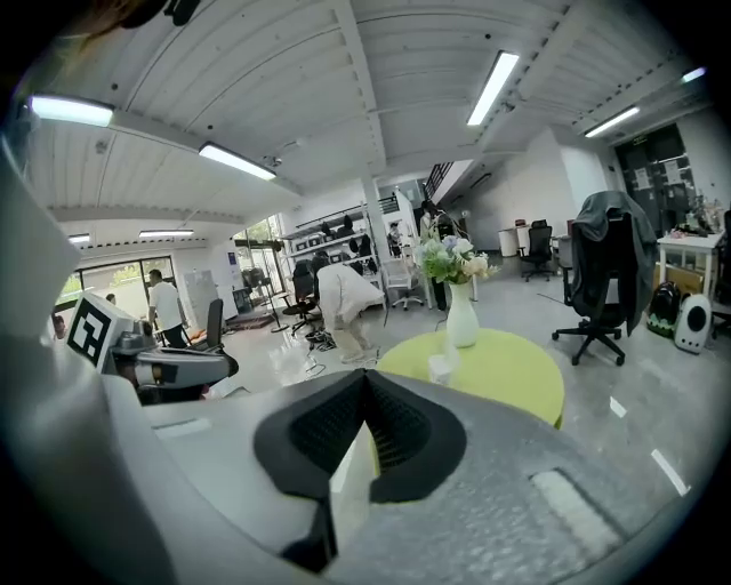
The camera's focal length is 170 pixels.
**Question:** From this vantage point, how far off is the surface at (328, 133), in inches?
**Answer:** 76 inches.

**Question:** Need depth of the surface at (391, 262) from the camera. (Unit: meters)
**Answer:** 2.79 meters, roughly.

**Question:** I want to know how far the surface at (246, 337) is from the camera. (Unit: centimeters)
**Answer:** 319 centimeters, roughly.

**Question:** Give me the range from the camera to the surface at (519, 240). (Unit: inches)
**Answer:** Depth: 122 inches.

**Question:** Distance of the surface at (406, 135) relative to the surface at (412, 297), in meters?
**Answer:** Looks like 2.79 meters.

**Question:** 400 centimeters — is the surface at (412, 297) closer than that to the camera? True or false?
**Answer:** True.

